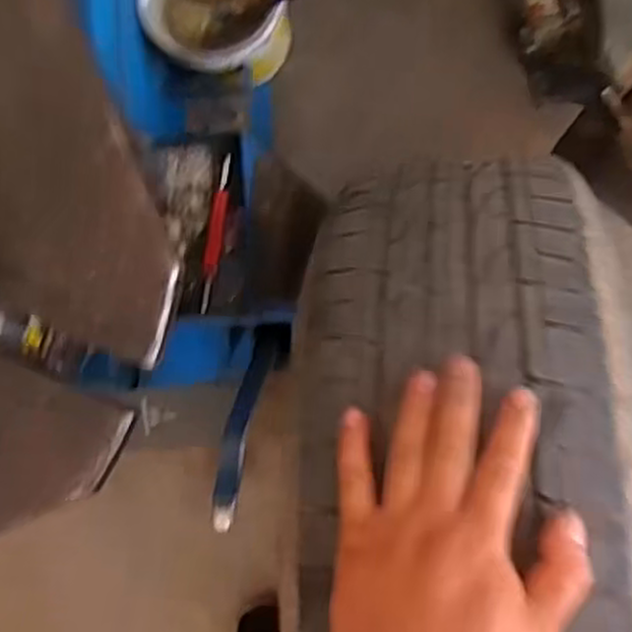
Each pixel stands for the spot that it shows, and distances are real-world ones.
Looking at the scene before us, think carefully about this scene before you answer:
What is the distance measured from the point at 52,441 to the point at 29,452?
0.049 ft

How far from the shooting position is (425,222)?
0.506 metres

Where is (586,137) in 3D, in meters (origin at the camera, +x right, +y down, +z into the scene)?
(0.300, -0.198, 0.835)

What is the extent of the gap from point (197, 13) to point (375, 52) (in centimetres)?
50.5

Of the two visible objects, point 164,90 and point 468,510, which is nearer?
point 468,510

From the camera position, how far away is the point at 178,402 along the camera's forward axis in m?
0.902

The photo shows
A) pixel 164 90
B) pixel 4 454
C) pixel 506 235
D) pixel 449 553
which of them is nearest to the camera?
pixel 449 553

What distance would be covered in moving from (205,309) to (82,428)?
9.80 inches

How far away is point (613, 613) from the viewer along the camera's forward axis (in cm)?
37.8

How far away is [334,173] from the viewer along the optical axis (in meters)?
1.222

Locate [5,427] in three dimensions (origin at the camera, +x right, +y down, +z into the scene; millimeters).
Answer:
(-162, 58, 417)

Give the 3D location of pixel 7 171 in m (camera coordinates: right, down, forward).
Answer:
(-0.159, -0.075, 0.410)

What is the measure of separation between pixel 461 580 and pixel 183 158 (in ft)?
1.366

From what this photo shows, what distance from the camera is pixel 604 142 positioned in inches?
31.34

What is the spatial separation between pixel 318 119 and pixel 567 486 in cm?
90.4

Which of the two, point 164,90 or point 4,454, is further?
point 164,90

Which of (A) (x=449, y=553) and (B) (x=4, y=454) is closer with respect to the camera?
(A) (x=449, y=553)

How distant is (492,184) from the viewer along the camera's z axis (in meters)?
0.535

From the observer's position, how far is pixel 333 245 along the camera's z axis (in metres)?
0.524

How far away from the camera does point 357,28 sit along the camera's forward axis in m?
1.132

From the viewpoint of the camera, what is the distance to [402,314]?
18.11 inches

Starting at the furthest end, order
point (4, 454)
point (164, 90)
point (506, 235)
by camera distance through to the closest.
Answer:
1. point (164, 90)
2. point (506, 235)
3. point (4, 454)

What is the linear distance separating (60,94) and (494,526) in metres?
0.309
